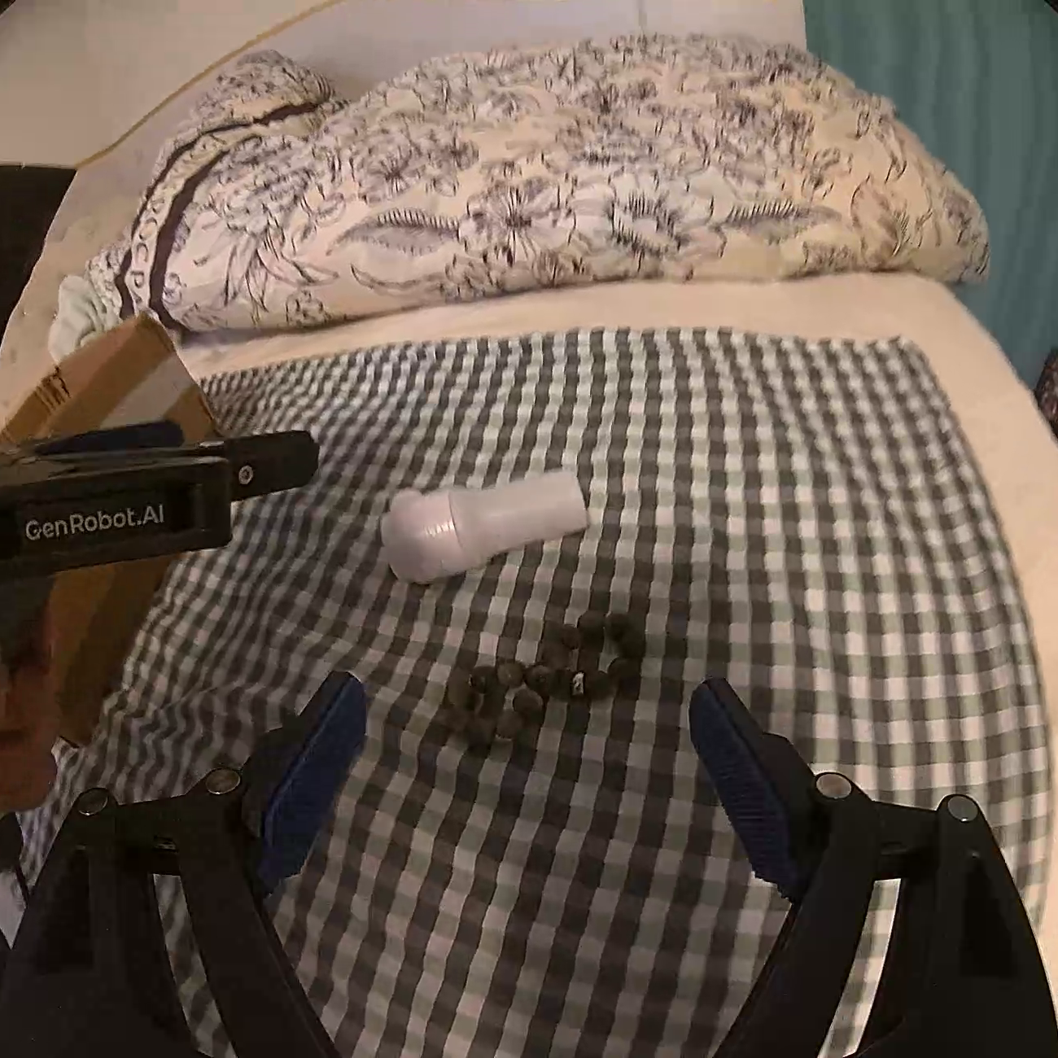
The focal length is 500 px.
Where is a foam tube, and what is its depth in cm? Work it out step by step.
Pixel: (450, 531)
Opposite edges: (384, 546), (579, 487)
Apparent size = sqrt((579 - 384)^2 + (546 - 487)^2) = 204 px
Real size ≈ 10.0 cm
Distance from the camera = focal length * real size / apparent size = 500 * 10.0 / 204 = 24.5 cm
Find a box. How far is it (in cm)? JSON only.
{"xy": [129, 376], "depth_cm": 24.6}
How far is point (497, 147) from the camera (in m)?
0.374
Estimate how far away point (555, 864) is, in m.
0.162
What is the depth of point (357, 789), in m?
0.190
